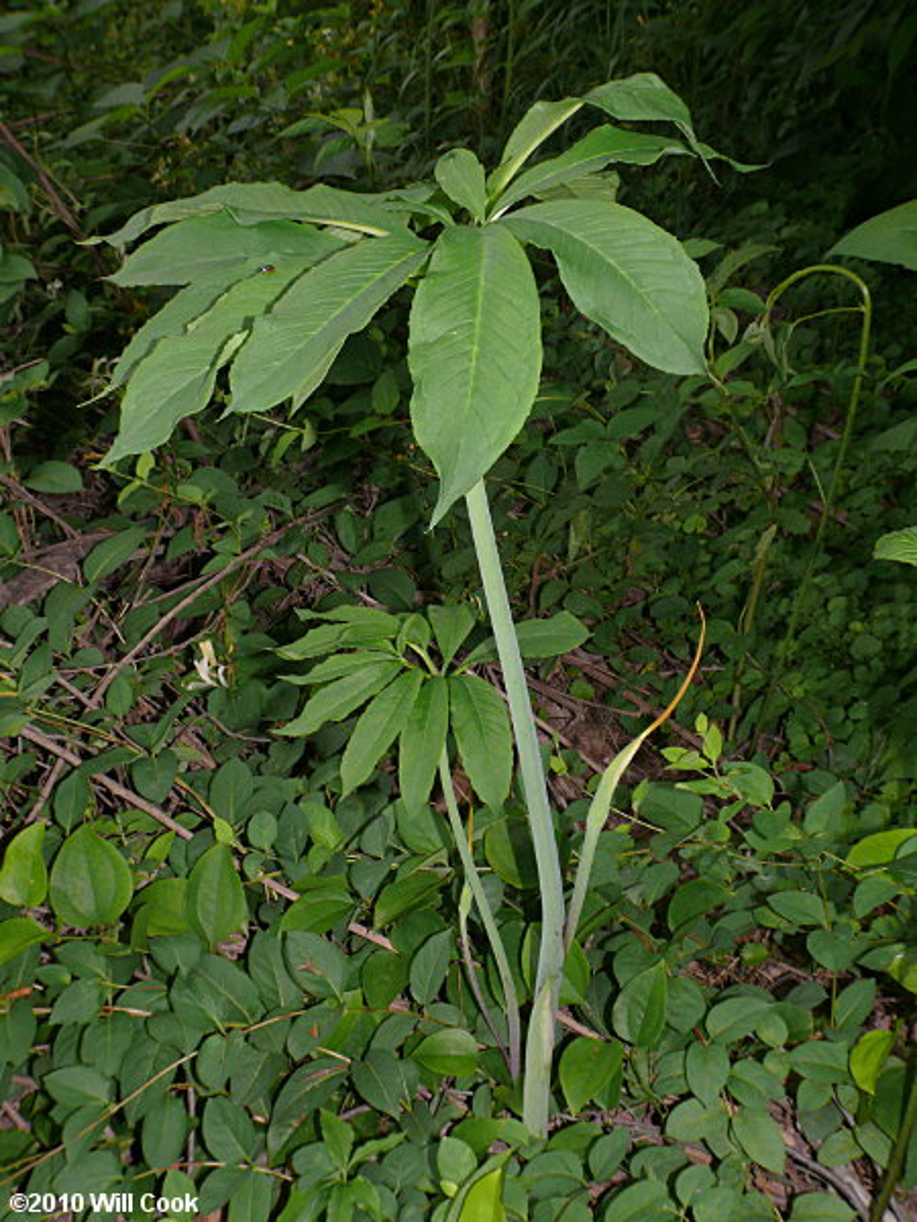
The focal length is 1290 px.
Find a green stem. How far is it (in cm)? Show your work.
Pixel: (538, 819)
Edges: (477, 483), (545, 1131)
Span in pixels = sqrt((545 - 477)^2 + (1131 - 483)^2) = 652 px
Physical span: about 33.4 cm
Depth = focal length * physical span / span in pixels = 1290 * 33.4 / 652 = 66.1 cm
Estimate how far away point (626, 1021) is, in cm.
79.0
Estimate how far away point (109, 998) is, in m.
0.83
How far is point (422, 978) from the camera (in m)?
0.81
